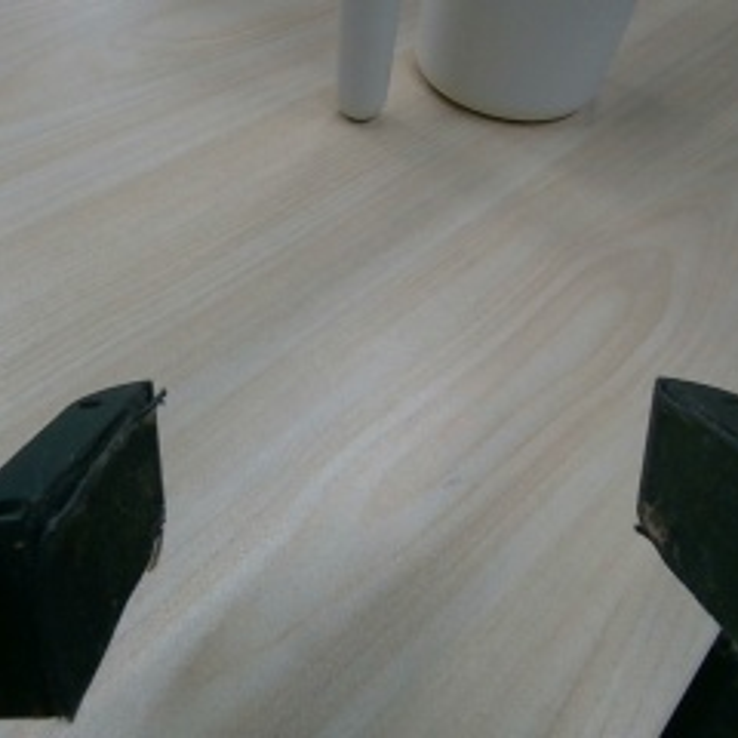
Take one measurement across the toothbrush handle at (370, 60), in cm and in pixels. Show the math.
True size ≈ 1.7 cm
Opposite edges: (340, 56), (392, 63)
Size in pixels = √((392 - 340)² + (63 - 56)²) = 52 px
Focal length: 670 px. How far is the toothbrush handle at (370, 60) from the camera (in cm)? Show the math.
Depth = focal length × true size / size in pixels = 670 × 1.7 / 52 = 21.9 cm
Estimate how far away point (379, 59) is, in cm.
21.0
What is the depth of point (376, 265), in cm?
18.5
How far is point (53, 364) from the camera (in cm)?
15.3
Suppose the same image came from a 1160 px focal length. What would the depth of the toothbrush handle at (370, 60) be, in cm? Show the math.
Depth = focal length × true size / size in pixels = 1160 × 1.7 / 52 = 37.9 cm
